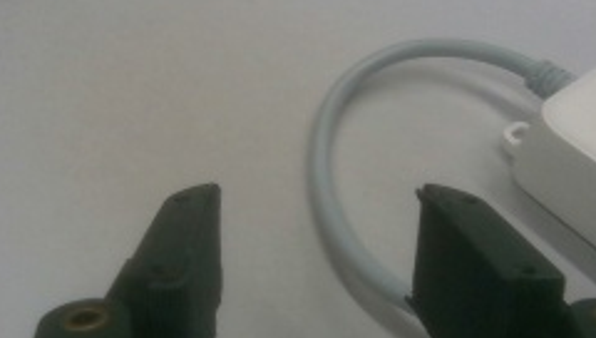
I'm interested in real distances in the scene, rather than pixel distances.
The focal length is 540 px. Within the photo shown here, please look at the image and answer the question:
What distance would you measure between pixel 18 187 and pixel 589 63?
226 millimetres

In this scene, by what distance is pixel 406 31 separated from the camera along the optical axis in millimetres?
239

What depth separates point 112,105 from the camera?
208 millimetres

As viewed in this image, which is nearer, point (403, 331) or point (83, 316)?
point (83, 316)

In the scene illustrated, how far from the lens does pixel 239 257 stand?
0.549 ft

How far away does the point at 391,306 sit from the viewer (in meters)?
0.158

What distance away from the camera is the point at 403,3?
0.251 meters

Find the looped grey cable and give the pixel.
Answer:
(324, 197)

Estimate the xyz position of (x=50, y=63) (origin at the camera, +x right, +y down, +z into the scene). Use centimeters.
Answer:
(-10.4, -4.4, 22.4)

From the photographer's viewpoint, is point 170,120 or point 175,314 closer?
point 175,314

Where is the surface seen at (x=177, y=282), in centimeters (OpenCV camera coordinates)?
(-1.6, 1.5, 7.0)

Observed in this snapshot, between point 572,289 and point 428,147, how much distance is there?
0.065 meters

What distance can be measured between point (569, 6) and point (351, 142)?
0.133m

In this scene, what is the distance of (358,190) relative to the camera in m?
0.184

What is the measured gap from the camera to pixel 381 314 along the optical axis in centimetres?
15.7

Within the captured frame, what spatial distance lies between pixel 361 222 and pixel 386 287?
0.026m

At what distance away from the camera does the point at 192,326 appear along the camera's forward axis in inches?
2.80

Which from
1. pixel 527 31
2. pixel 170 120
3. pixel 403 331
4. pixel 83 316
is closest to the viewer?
pixel 83 316
